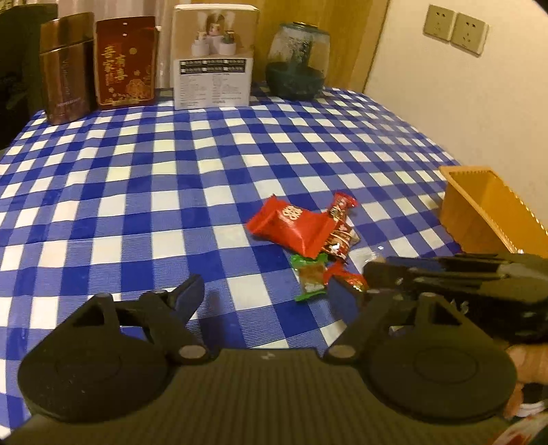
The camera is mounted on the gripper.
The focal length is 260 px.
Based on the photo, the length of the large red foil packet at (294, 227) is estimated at 6.2 cm.
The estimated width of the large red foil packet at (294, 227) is 3.6 cm.
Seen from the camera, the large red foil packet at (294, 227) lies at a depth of 20.6 cm.
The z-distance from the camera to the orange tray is 19.6 cm.
